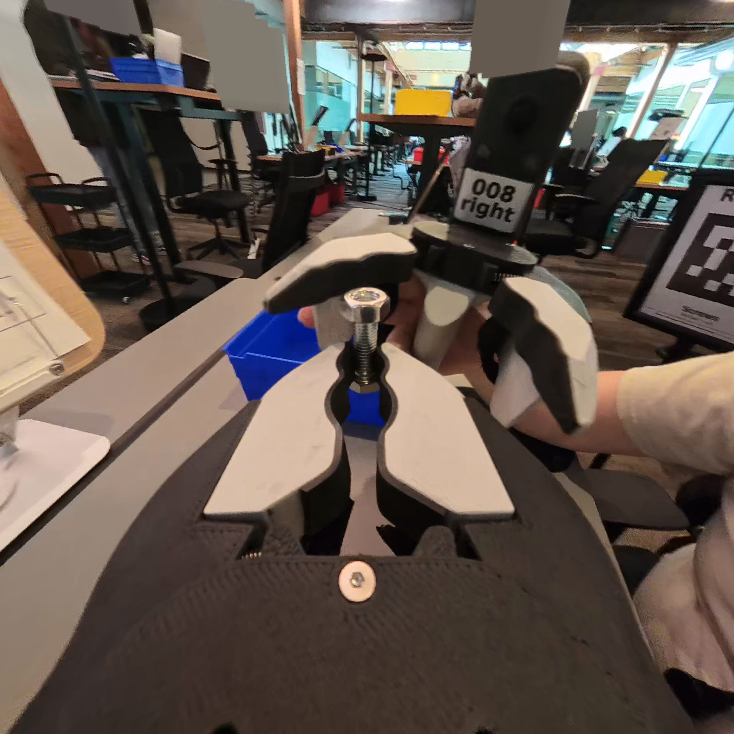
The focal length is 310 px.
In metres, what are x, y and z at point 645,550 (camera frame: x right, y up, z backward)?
(0.414, -0.273, -0.458)

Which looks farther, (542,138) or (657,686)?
(542,138)

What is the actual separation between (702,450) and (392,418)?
0.385 metres

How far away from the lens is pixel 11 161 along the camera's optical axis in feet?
6.364

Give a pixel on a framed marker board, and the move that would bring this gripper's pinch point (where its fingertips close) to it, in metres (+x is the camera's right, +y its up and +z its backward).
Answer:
(695, 258), offset (0.657, 0.208, -0.471)

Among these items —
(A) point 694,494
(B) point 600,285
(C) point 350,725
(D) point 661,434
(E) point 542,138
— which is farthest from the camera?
(B) point 600,285

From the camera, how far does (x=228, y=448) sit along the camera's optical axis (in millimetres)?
79

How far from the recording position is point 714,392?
0.284 meters

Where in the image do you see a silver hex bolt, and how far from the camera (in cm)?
(365, 317), 11.2 cm

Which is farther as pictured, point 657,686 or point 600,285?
point 600,285

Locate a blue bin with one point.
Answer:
(270, 354)

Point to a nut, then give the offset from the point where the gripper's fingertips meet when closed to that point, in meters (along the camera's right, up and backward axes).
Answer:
[365, 387], offset (0.000, -0.018, 0.013)

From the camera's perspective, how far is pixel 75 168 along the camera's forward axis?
12.906ft

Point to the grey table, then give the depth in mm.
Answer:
(158, 398), 469 mm

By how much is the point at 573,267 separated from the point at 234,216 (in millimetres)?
3927

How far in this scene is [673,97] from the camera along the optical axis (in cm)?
469.9

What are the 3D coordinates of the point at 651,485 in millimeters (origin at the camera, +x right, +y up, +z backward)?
(470, -196, -509)

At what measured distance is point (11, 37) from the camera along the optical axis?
3130 mm

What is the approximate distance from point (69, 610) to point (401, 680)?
14.89 inches

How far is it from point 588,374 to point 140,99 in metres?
2.680

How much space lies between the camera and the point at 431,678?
0.041 m

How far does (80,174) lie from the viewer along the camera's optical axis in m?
3.997
